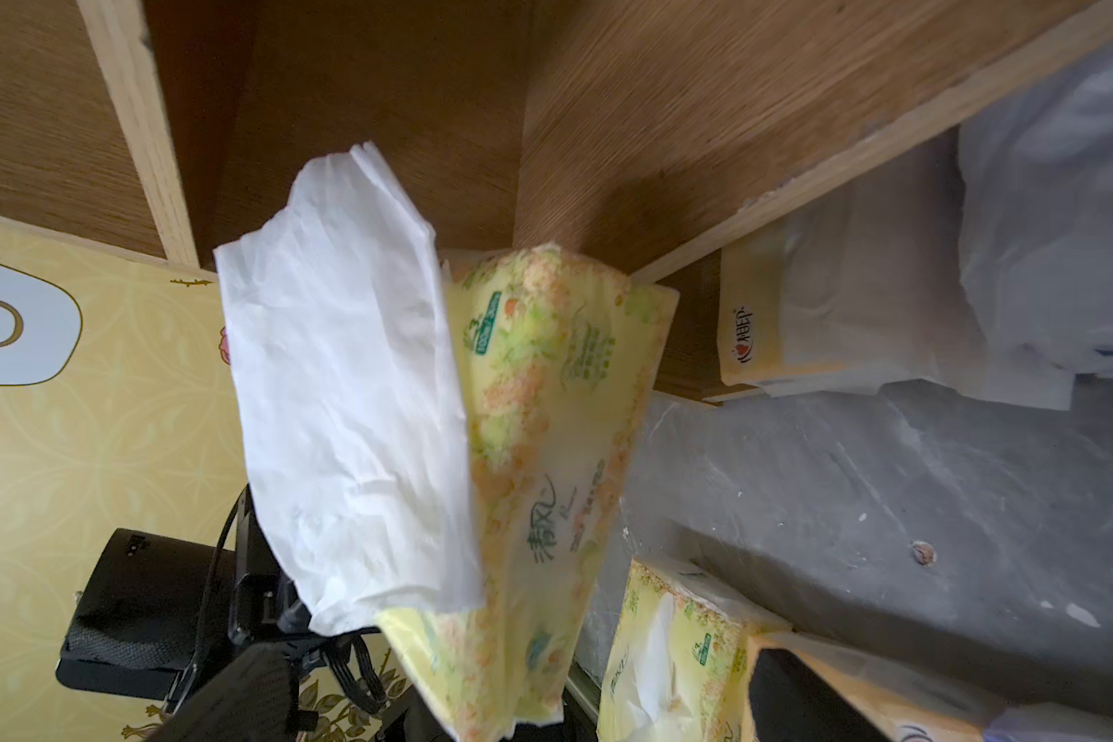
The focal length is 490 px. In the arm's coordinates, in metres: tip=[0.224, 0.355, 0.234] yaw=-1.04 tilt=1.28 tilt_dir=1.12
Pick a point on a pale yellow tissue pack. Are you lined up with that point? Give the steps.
Pale yellow tissue pack: at (521, 348)
Spot straight below the gripper: (1024, 666)
Gap right in the image ≈ 0.019 m, ignoring height (the point only appears left of the landing spot because of the viewpoint)
Gap up in the image ≈ 0.057 m
Image right, in the arm's axes = (cos(yaw), sin(yaw)) = (cos(-1.04), sin(-1.04)) = (0.506, -0.862)
Image up, in the arm's axes = (-sin(yaw), cos(yaw)) = (0.862, 0.506)
Move = gap right × image right + gap up × image up = 0.019 × (0.506, -0.862) + 0.057 × (0.862, 0.506) = (0.059, 0.012) m
Target = tip + move = (0.224, 0.355) + (0.059, 0.012) = (0.283, 0.367) m
Distance to move = √(0.059² + 0.012²) = 0.060 m
Lined up (within 0.02 m)? 0.060 ≥ 0.02, so no
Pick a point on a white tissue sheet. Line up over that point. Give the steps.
White tissue sheet: at (342, 363)
Spot straight below the gripper: (1024, 666)
Gap right in the image ≈ -0.006 m
Gap up in the image ≈ 0.057 m
Image right, in the arm's axes = (cos(yaw), sin(yaw)) = (cos(-1.04), sin(-1.04)) = (0.506, -0.862)
Image up, in the arm's axes = (-sin(yaw), cos(yaw)) = (0.862, 0.506)
Move = gap right × image right + gap up × image up = -0.006 × (0.506, -0.862) + 0.057 × (0.862, 0.506) = (0.046, 0.034) m
Target = tip + move = (0.224, 0.355) + (0.046, 0.034) = (0.270, 0.389) m
Distance to move = √(0.046² + 0.034²) = 0.057 m
Already lined up (within 0.02 m)? 0.057 ≥ 0.02, so no
